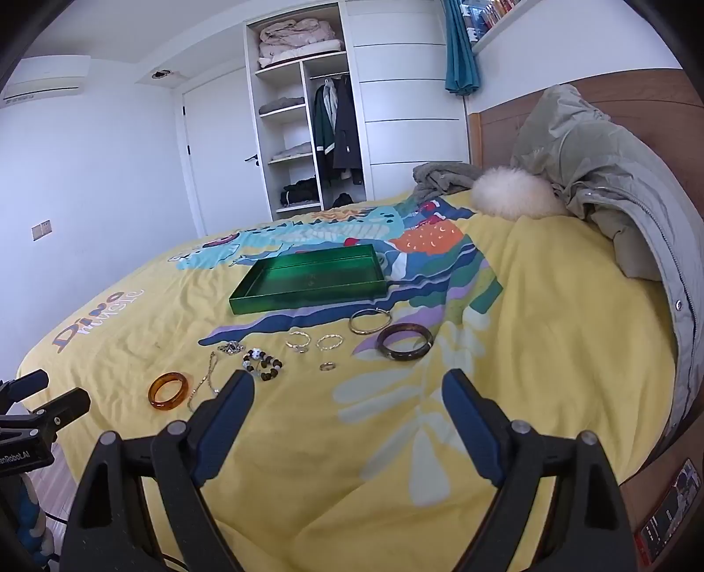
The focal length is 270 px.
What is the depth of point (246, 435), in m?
0.259
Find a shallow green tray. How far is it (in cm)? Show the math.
Position in the image: (348, 273)
Edges: (238, 286), (381, 270)
Size in pixels = √((381 − 238)² + (286 − 270)²) = 144 px
Actual size ≈ 31.9 cm
Distance from the camera = focal length × actual size ÷ size in pixels = 270 × 31.9 ÷ 144 = 59.8 cm
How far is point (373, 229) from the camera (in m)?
0.886
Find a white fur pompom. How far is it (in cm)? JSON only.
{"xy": [509, 193], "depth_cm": 47.4}
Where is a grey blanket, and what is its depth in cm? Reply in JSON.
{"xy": [443, 177], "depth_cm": 88.8}
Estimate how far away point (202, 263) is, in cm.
83.3
